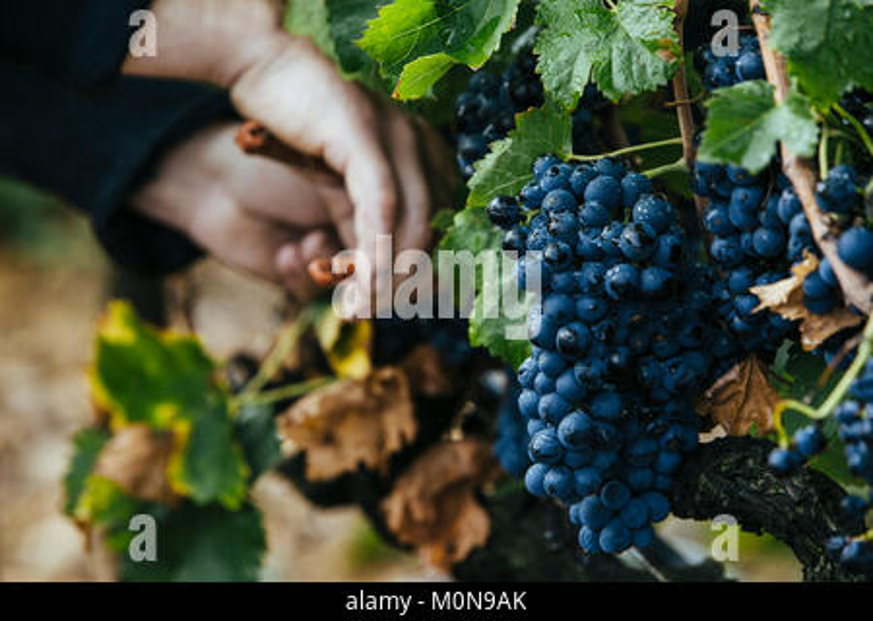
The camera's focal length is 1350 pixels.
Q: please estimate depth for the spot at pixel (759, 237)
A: Depth: 556 mm.
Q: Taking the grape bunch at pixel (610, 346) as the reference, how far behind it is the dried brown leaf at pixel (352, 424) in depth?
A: by 231 mm
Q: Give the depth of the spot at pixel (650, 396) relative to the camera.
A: 583 mm, roughly.
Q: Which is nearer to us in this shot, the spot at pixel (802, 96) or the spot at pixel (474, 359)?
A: Should be the spot at pixel (802, 96).
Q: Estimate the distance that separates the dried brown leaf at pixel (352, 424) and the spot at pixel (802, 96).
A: Just about 364 mm.
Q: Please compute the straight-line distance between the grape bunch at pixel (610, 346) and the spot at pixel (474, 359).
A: Roughly 237 mm in a straight line.
